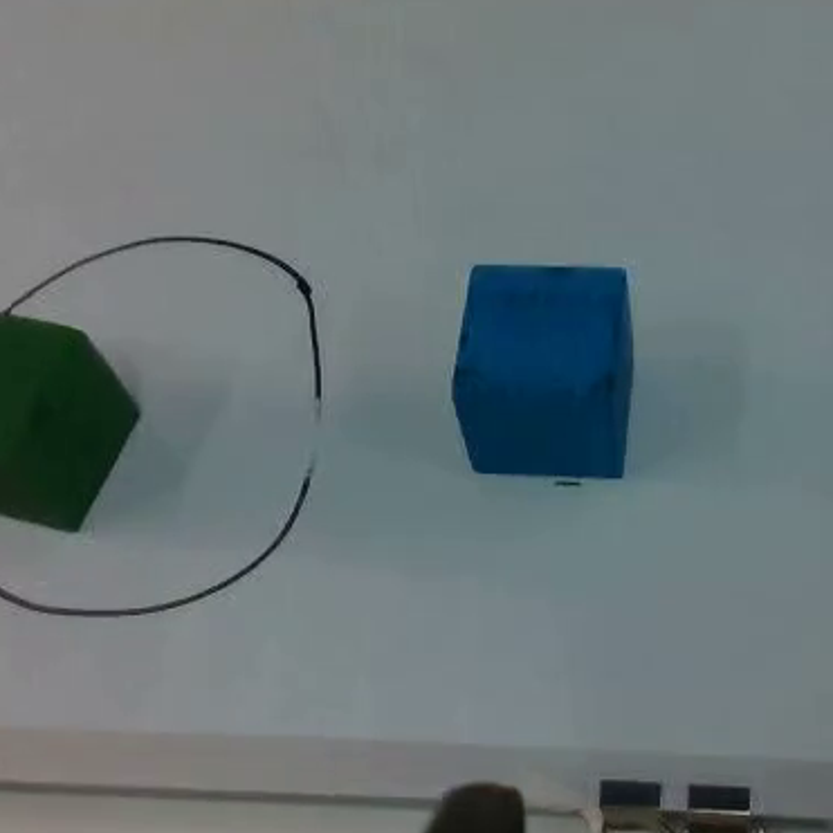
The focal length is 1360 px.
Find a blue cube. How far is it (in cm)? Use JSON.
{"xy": [544, 351], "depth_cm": 41.7}
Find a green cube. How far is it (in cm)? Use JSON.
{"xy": [10, 412], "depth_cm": 43.1}
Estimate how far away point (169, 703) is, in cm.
43.1
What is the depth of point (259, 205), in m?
0.535
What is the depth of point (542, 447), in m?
0.441
